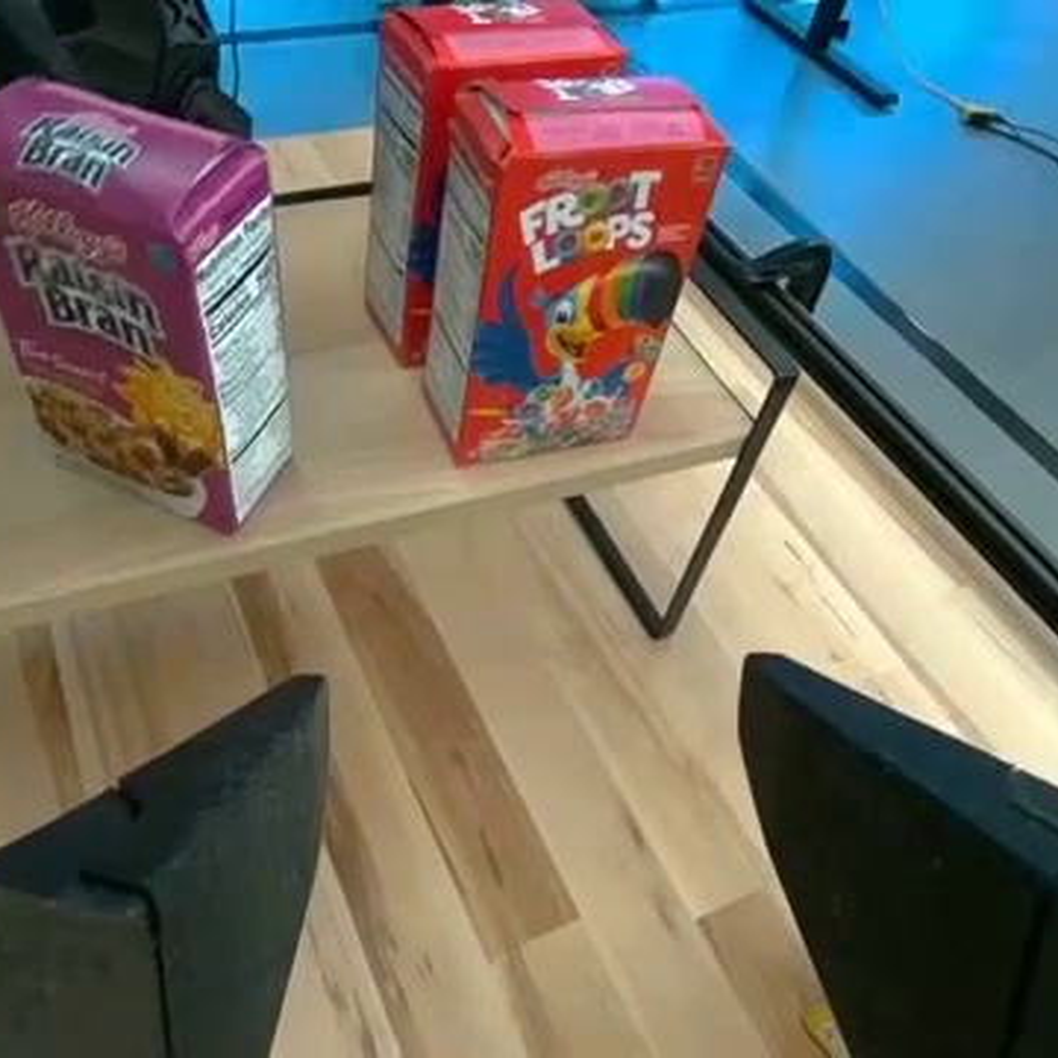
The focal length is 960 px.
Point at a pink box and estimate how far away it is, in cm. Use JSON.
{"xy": [133, 301], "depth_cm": 24.9}
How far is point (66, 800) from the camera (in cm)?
40.7
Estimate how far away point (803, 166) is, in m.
2.791
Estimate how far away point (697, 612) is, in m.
0.508
